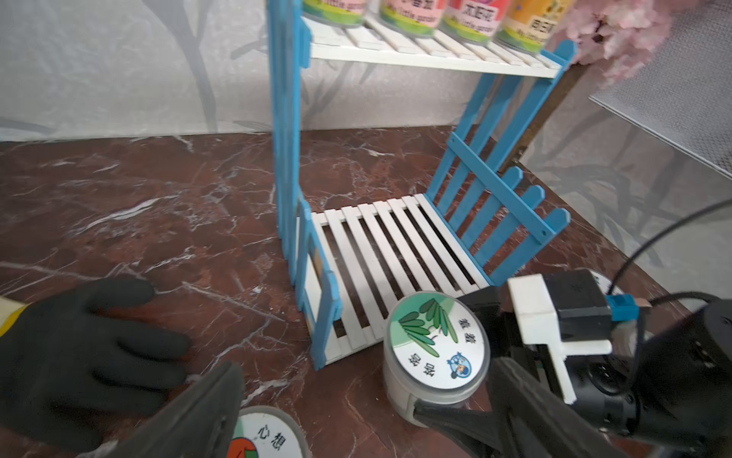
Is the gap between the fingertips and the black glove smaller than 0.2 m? no
